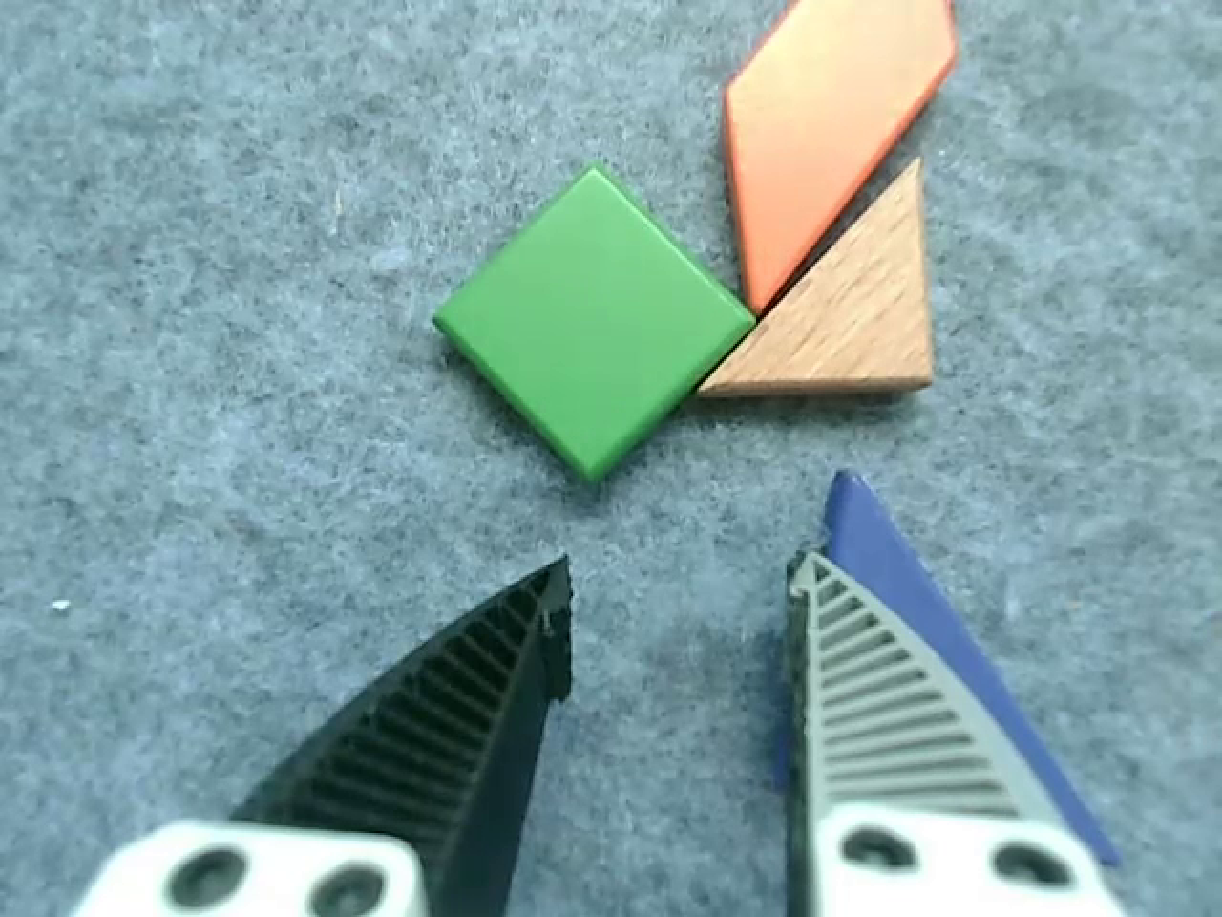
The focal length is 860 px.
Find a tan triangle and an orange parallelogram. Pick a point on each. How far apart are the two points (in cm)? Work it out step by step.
Tan triangle: pixel (850, 329), depth ≈ 12.7 cm
Orange parallelogram: pixel (825, 96), depth ≈ 13.0 cm
Difference across the image ≈ 3.5 cm
Depth difference = 13.0 - 12.7 = 0.3 cm
Total distance = √(difference across the image² + depth difference²) = √(3.5² + 0.3²) = 3.5 cm
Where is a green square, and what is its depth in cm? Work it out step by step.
Position in the image: (592, 319)
Edges: (514, 238), (675, 404)
Apparent span = √((675 - 514)² + (404 - 238)²) = 231 px
Physical span ≈ 3.5 cm
Distance from the camera = focal length × physical span / apparent span = 860 × 3.5 / 231 = 13.0 cm
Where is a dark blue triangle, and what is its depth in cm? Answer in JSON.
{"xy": [867, 545], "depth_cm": 12.1}
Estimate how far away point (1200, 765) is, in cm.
12.8
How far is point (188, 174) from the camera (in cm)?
14.2
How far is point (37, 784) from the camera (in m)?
0.134
